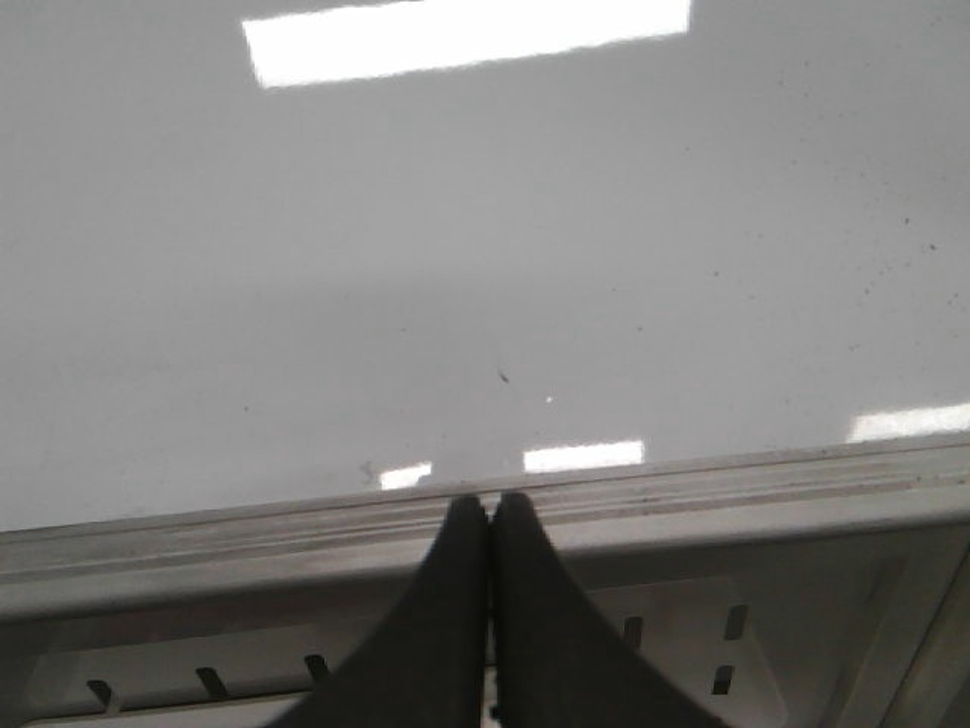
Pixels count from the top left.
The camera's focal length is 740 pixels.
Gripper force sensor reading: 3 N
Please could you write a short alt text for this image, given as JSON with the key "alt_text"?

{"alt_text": "Wrist camera view of a dark gripper over a shiny, speckled pale grey surface with a raised edge and slotted panels below"}

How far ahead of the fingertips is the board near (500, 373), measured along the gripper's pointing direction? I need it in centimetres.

7.9

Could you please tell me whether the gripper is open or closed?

It looks closed.

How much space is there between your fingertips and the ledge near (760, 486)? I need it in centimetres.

8.5

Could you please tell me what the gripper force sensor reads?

The gripper force sensor reads 3 N.

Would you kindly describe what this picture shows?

A dark gripper is seen in front of a glossy, pale grey surface with small dark specks and bright light reflections, bordered by a metal-like edge with slotted panels below it.

